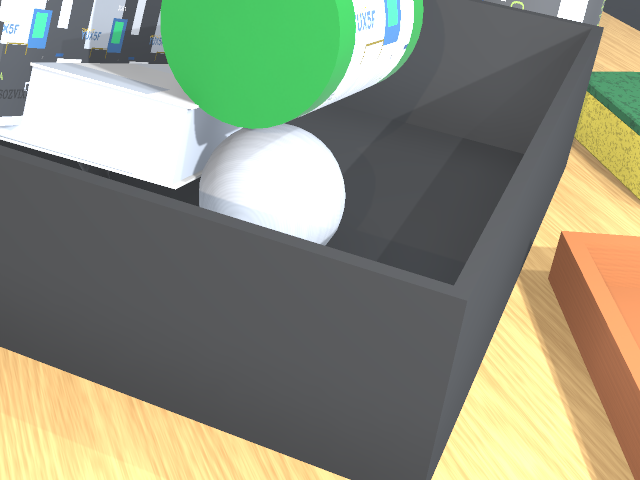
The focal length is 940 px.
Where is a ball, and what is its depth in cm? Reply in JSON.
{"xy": [276, 182], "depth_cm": 33.9}
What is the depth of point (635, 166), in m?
0.465
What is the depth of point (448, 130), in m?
0.501
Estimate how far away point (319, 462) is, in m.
0.288
